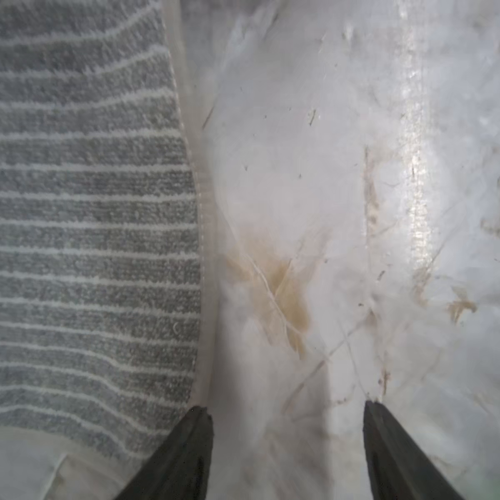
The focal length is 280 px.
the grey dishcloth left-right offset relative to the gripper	Left by 114 mm.
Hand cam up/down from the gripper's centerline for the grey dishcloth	Up.
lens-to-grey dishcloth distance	132 mm.
